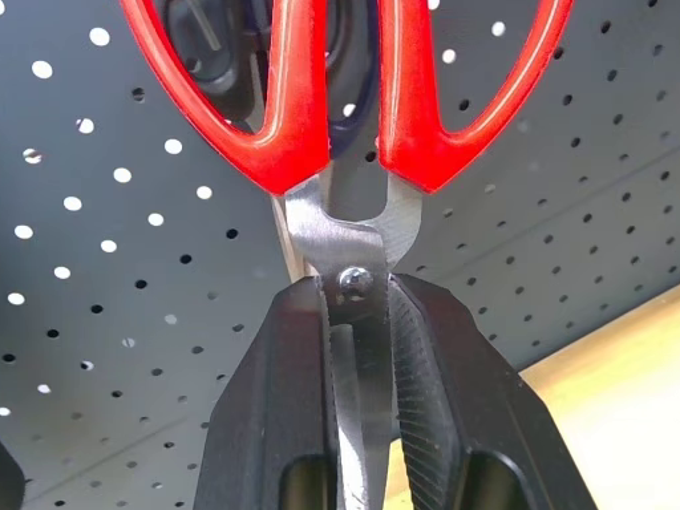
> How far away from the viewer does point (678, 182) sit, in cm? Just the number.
28.8
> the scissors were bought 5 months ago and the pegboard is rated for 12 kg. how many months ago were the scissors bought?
the scissors were bought 5 months ago.
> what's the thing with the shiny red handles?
a pair of scissors
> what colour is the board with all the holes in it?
dark grey
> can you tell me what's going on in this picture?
a black gripper is positioned around the blades of red-handled scissors in front of a grey pegboard, with some dark items behind them.
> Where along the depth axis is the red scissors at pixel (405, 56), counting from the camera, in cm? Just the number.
8.7
